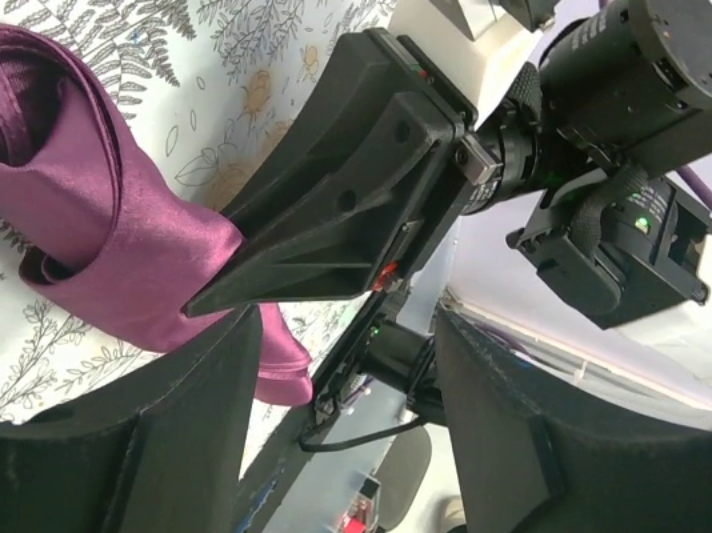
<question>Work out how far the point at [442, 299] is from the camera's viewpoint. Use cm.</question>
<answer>Roughly 87.0cm.</answer>
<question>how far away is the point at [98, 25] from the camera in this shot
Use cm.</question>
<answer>It's about 16.0cm away.</answer>
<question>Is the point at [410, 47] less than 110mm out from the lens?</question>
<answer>No</answer>
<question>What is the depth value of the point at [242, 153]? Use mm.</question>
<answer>Maybe 251mm.</answer>
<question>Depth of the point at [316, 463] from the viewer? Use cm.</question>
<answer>About 58.7cm.</answer>
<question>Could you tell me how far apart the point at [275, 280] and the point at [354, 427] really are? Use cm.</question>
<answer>Looks like 47.8cm.</answer>
